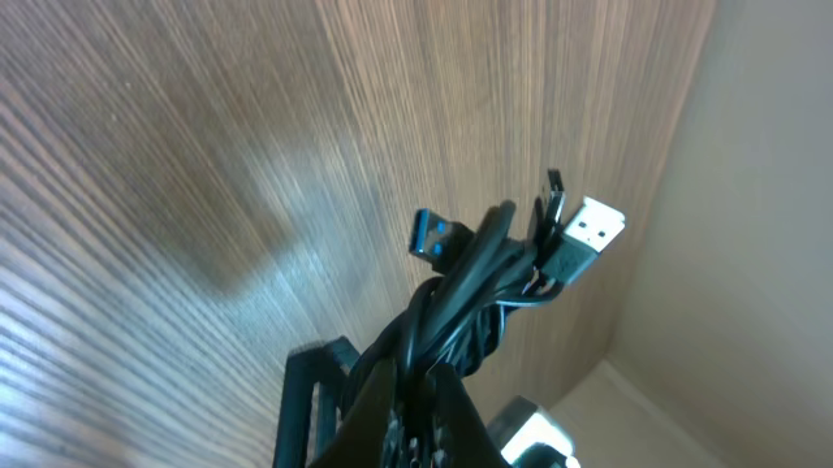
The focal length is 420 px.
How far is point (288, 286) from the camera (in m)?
0.281
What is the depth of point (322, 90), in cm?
22.1
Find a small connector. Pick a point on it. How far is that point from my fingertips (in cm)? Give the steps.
Where the fingertips would meet: at (413, 384), depth ~ 9.5 cm
Small connector: at (440, 238), depth ~ 12.2 cm
Forward = object depth - fingertip depth = 12.2 - 9.5 = 2.7 cm
Right of the fingertips ~ 0.8 cm
Down from the fingertips ~ -3.3 cm
Distance = sqrt(forward**2 + right**2 + down**2) = sqrt(2.7**2 + 0.8**2 + (-3.3)**2) = 4.3 cm
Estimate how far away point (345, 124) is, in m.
0.241
